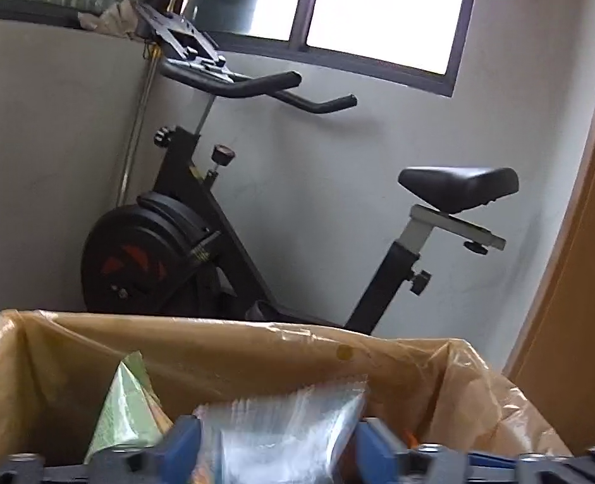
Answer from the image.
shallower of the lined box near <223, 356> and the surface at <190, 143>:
The lined box near <223, 356>
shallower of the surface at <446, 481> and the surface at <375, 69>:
The surface at <446, 481>
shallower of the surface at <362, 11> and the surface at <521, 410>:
The surface at <521, 410>
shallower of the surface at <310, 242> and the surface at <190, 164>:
The surface at <190, 164>
